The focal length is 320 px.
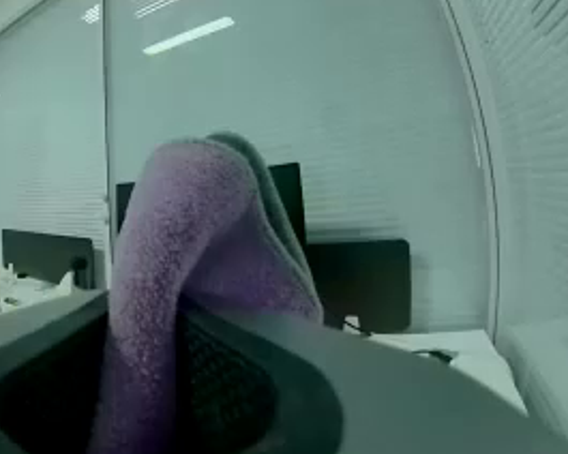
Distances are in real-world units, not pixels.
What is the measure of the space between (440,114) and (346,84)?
28.1 centimetres

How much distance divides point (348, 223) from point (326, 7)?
673 mm

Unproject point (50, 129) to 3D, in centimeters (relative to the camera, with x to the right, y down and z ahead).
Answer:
(-117.1, -46.3, 131.4)

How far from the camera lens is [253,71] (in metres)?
1.024

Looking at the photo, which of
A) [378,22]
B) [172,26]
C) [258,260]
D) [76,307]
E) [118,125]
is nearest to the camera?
[76,307]

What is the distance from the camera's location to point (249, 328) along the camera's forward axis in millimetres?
89

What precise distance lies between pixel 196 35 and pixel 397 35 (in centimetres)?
70.2

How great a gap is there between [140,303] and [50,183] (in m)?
1.688

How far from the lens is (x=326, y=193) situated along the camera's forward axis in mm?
1031

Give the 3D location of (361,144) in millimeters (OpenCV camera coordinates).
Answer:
(232, -230, 984)

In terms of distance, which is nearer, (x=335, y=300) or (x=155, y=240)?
(x=155, y=240)

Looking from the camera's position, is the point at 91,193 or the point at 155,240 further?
the point at 91,193

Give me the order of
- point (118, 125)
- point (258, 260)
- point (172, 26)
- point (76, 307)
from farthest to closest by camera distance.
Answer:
point (118, 125) > point (172, 26) > point (258, 260) > point (76, 307)

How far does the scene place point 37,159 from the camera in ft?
4.480

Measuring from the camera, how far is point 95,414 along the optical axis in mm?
89

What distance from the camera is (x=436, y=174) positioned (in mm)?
946

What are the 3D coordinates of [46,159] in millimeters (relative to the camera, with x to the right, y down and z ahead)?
(-1198, -301, 1342)

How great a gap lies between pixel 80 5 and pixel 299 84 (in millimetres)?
1257

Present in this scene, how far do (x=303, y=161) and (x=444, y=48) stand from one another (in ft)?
1.747

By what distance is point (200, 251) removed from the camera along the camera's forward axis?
0.338ft

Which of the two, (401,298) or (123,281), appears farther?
(401,298)

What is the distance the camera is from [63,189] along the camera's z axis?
132.1 centimetres

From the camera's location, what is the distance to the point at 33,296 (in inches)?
39.58
